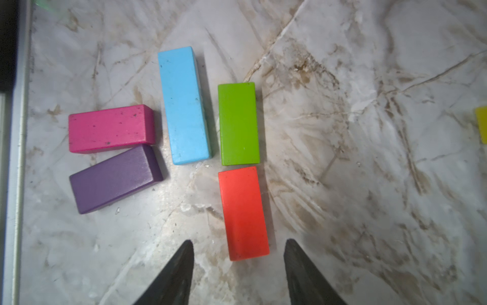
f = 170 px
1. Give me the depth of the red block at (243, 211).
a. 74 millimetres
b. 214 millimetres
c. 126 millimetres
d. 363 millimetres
c
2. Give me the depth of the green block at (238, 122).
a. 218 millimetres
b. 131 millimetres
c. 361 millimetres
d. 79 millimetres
b
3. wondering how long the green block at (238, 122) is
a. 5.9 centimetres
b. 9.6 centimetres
a
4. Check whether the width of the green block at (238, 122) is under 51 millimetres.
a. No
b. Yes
b
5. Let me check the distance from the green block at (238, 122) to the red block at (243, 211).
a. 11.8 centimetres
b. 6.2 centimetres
b
